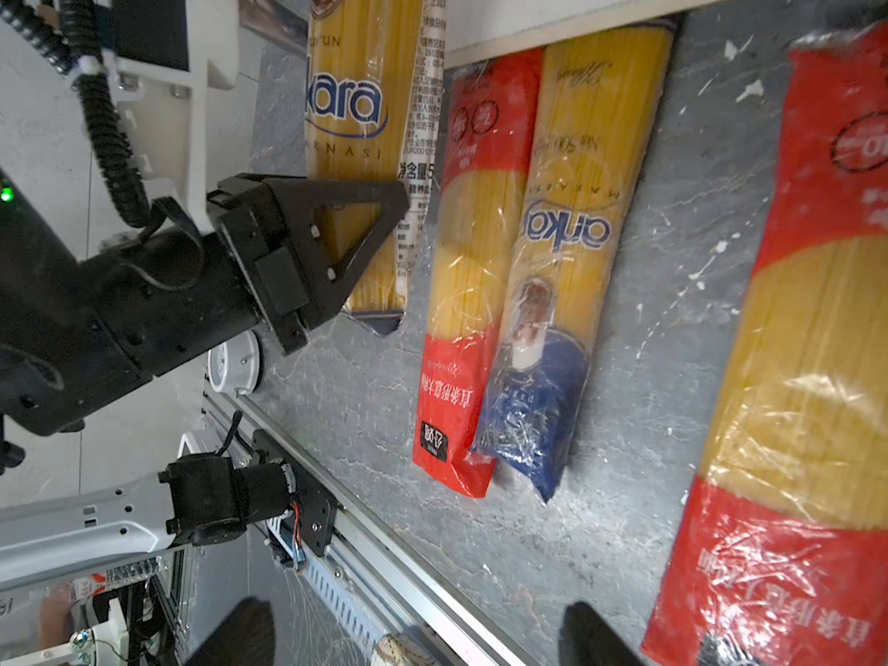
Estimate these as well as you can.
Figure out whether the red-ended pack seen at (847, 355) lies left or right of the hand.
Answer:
Right
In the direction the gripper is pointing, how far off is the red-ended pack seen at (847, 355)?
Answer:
97 mm
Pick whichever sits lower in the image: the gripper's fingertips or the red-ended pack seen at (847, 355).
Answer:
The gripper's fingertips
